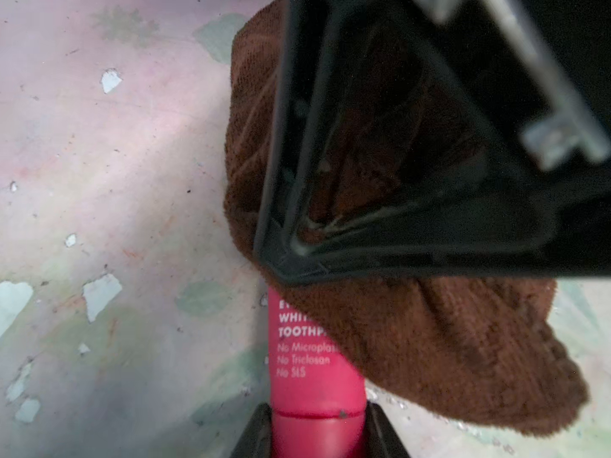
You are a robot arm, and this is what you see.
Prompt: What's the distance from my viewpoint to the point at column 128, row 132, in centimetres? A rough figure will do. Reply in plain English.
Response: The estimated depth of the point at column 128, row 132 from the camera is 13 centimetres.

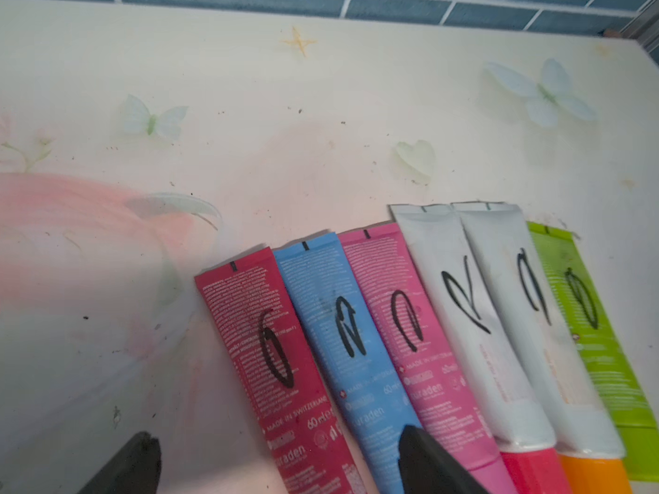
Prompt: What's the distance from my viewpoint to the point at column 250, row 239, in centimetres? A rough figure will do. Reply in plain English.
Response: The estimated depth of the point at column 250, row 239 from the camera is 18 centimetres.

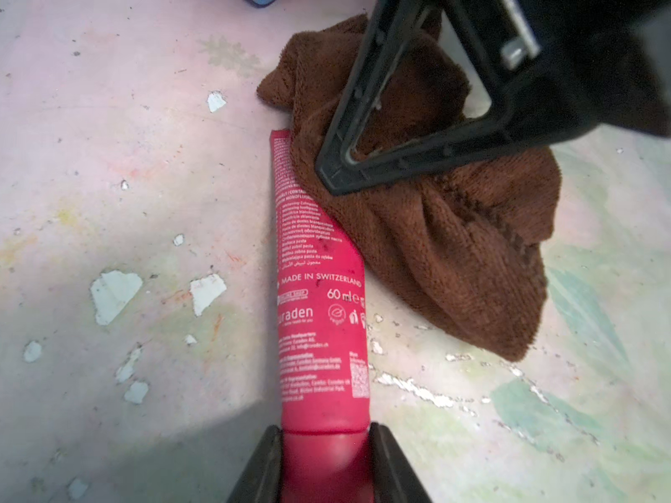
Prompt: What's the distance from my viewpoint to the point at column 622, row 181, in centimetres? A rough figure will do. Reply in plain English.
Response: The estimated depth of the point at column 622, row 181 from the camera is 17 centimetres.

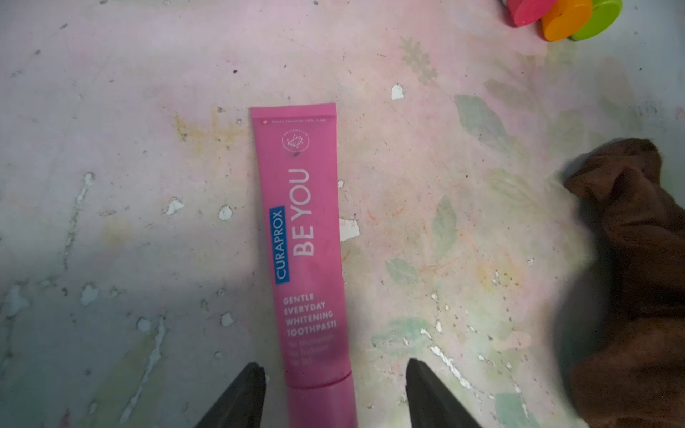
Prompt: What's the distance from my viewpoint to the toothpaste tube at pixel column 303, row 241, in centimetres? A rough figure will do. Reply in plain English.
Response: The estimated depth of the toothpaste tube at pixel column 303, row 241 from the camera is 11 centimetres.

